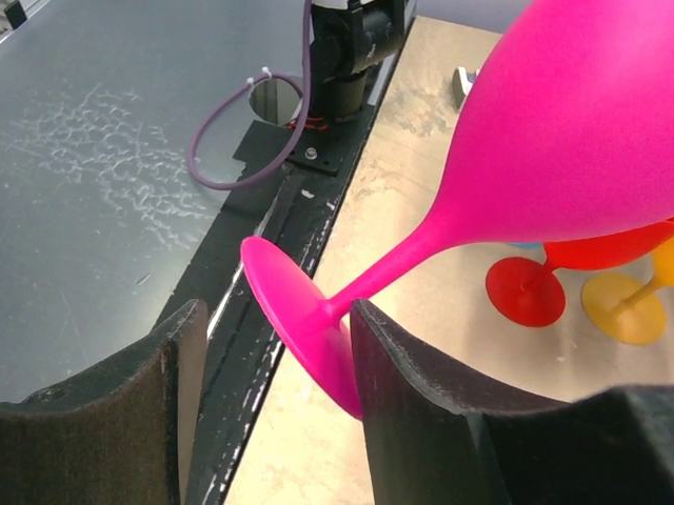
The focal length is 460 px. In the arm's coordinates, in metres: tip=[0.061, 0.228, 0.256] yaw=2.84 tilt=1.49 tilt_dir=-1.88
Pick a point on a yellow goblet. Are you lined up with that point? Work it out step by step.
Yellow goblet: pixel (620, 302)
Spot straight below the gripper: (278, 306)
Gap right in the picture ≈ 0.317 m
Gap up in the picture ≈ 0.129 m
Picture right, in the arm's axes = (cos(yaw), sin(yaw)) = (cos(2.84), sin(2.84)) = (-0.955, 0.297)
Picture up, in the arm's axes = (-sin(yaw), cos(yaw)) = (-0.297, -0.955)
Move = gap right * picture right + gap up * picture up = 0.317 * (-0.955, 0.297) + 0.129 * (-0.297, -0.955) = (-0.341, -0.029) m
Target = tip + move = (0.061, 0.228) + (-0.341, -0.029) = (-0.280, 0.199) m
Distance to move = sqrt((-0.341)^2 + (-0.029)^2) = 0.342 m
Lined up (within 0.02 m)? 0.342 >= 0.02, so no
